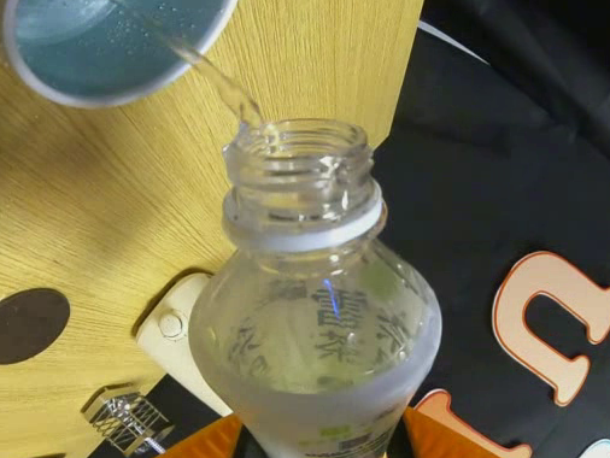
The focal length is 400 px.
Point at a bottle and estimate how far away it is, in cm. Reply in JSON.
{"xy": [315, 326], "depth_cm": 8.0}
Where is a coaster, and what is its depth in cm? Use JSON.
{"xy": [21, 326], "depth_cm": 27.3}
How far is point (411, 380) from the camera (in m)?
0.084
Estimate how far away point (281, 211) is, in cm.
7.3
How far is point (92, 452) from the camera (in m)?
0.569
